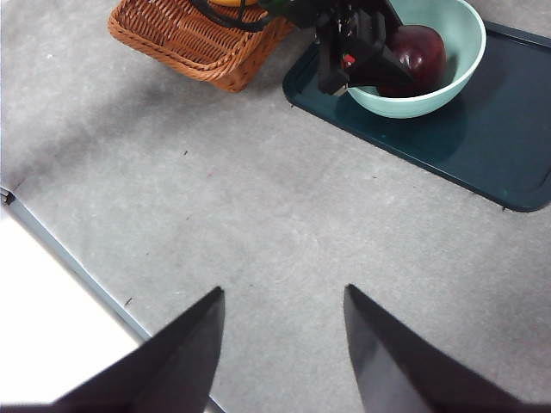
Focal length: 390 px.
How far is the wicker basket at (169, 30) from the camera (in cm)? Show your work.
Real size ~ 17.8 cm
Edges: (108, 26), (266, 57)
Apparent size = sqrt((266 - 108)**2 + (57 - 26)**2) = 161 px
Depth = focal length * real size / apparent size = 390 * 17.8 / 161 = 43.1 cm
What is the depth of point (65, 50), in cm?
53.6
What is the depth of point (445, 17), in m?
0.339
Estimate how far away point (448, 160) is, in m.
0.329
